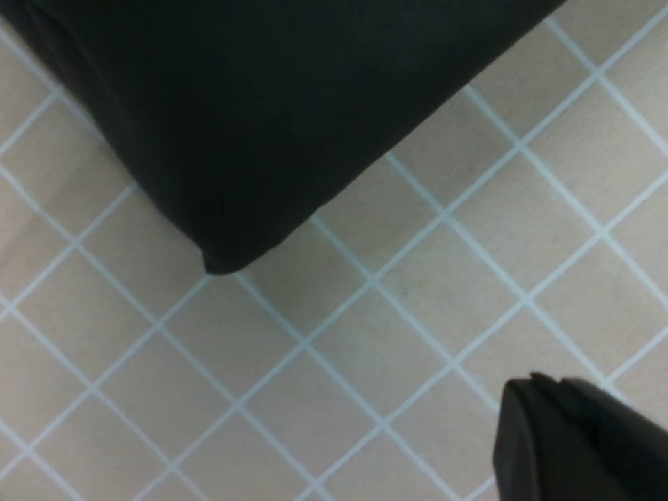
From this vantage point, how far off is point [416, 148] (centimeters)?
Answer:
25.2 cm
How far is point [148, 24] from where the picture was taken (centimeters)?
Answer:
20.2 cm
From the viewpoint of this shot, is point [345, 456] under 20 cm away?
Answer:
No
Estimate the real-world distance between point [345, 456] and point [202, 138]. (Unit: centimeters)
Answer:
14.4 cm
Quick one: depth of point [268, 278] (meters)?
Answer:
0.259 m
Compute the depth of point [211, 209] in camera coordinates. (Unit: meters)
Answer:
0.221 m
